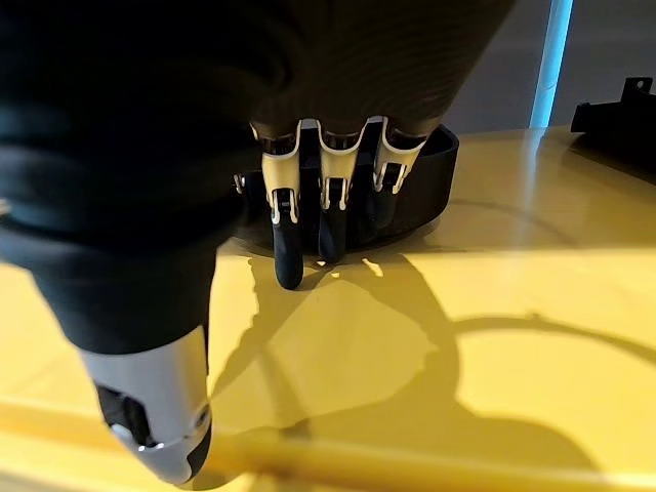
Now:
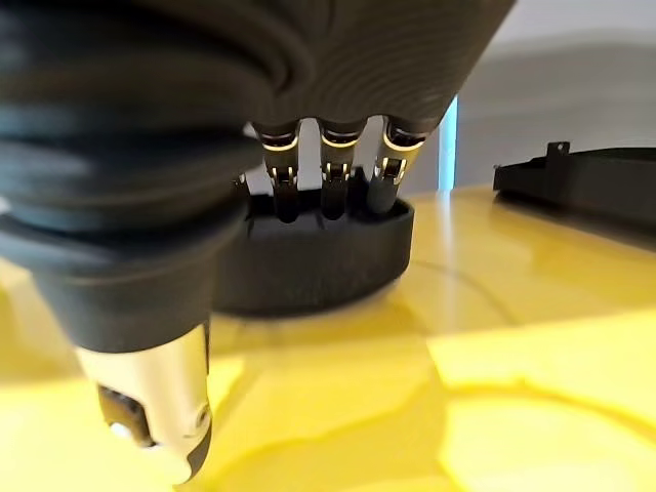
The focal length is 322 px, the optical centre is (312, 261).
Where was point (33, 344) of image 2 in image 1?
hidden
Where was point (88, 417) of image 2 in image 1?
hidden
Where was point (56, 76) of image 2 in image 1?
on the gripper
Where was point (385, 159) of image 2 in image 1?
on the gripper
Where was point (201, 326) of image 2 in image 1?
on the gripper
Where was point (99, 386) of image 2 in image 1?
on the gripper
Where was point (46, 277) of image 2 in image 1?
on the gripper
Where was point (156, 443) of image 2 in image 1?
on the gripper
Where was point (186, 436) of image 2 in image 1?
on the gripper
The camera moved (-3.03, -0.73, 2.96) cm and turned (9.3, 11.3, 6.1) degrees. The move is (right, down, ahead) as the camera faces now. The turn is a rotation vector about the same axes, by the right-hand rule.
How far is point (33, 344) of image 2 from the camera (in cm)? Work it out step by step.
Same point in image 1: hidden, so can't triangulate
Depth ≈ 17.9 cm
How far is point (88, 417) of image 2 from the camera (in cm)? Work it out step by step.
Same point in image 1: hidden, so can't triangulate
Depth ≈ 12.7 cm
